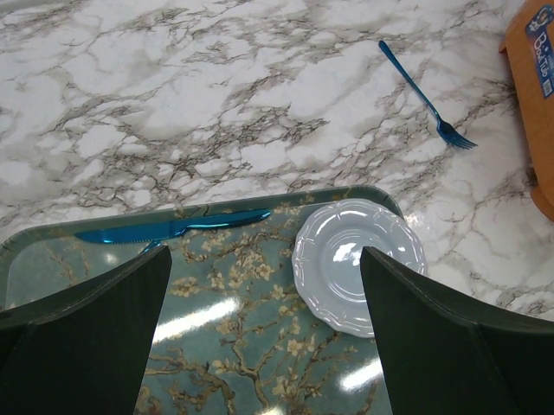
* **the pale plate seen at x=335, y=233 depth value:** 381 mm
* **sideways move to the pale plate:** right 69 mm
